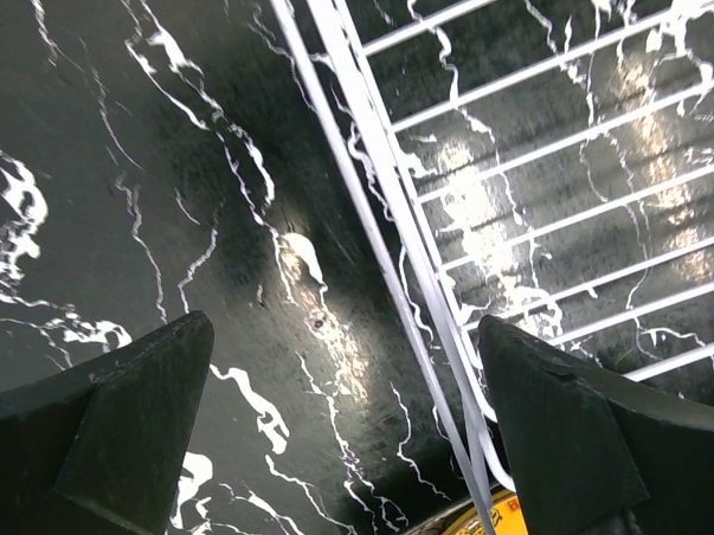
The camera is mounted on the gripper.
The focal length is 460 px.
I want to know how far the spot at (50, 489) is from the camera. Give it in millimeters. 67 millimeters.
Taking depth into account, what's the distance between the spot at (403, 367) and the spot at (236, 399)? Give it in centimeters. 8.4 centimeters.
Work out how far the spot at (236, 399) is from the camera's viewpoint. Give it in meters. 0.227 meters.
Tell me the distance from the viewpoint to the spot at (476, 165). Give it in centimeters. 19.9 centimeters.
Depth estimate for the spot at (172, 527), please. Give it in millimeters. 248 millimeters.
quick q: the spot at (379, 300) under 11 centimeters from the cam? Nope.
